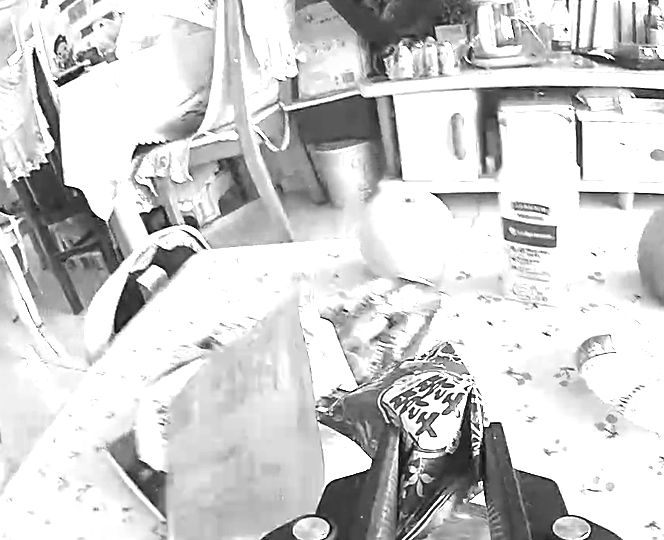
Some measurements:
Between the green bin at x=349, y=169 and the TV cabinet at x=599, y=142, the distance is 810 mm.
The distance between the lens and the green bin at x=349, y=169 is 1592 mm.
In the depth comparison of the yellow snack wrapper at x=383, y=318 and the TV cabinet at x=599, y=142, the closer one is the yellow snack wrapper.
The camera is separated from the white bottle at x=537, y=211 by 286 mm.
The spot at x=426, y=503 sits 106 mm from the camera.
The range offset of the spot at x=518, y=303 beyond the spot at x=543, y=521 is 262 mm.
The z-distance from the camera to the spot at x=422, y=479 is 107 mm.
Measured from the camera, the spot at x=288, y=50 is 1416 mm away.
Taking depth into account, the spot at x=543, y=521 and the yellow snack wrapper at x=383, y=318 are 225 mm apart.
